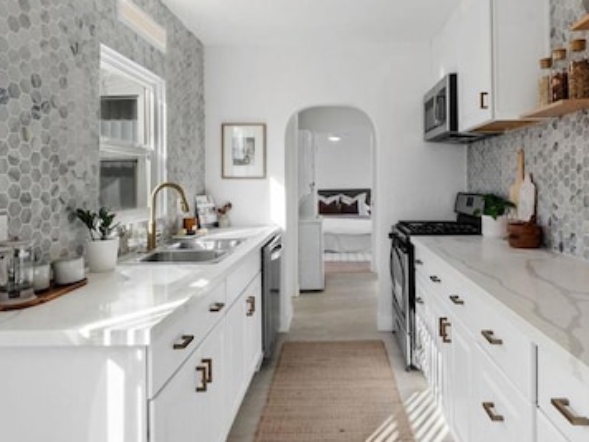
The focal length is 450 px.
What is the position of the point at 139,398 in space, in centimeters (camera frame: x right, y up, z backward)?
(-42, -48, -136)

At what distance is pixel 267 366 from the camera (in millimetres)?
3332

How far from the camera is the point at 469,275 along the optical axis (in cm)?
176

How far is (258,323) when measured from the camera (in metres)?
3.09

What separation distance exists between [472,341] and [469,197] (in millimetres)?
1919

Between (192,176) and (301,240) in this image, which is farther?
(301,240)

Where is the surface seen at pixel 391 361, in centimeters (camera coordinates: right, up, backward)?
(71, -100, -332)

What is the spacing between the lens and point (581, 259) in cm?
199

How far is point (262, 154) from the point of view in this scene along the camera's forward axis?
4.03 m

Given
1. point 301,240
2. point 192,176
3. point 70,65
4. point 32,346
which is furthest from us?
point 301,240

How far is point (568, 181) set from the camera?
2.10 metres

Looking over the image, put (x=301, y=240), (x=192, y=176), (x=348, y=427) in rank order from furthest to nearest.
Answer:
(x=301, y=240) > (x=192, y=176) > (x=348, y=427)

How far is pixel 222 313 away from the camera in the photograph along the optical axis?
218cm

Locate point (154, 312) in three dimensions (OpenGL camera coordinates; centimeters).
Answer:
(-42, -27, -147)

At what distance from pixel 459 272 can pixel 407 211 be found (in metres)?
2.12

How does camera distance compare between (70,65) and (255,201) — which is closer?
(70,65)

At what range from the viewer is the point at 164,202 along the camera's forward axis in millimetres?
3201

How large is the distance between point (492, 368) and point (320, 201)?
7.41m

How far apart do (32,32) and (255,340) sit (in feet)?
6.73

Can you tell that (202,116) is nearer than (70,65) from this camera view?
No

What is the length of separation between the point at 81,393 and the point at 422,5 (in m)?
2.94

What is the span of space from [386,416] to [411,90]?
263cm

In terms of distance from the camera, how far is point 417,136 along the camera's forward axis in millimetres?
3877
